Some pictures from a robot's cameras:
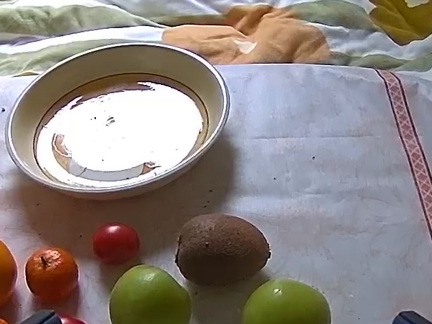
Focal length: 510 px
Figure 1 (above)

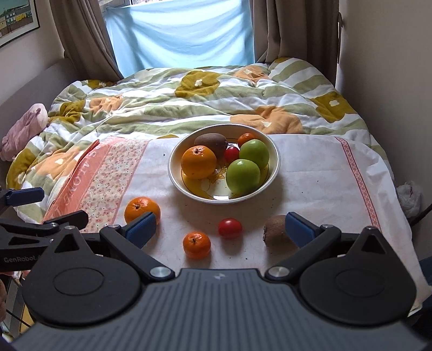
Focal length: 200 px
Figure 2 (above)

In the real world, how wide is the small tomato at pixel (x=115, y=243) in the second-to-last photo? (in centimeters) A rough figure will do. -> 4 centimeters.
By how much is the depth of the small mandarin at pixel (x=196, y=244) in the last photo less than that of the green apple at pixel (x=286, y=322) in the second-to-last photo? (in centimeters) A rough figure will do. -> 4 centimeters.
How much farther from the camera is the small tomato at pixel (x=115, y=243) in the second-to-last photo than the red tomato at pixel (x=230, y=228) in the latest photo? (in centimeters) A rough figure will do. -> 9 centimeters.
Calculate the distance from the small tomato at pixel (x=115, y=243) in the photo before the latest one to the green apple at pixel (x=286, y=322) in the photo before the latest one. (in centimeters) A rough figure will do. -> 14 centimeters.
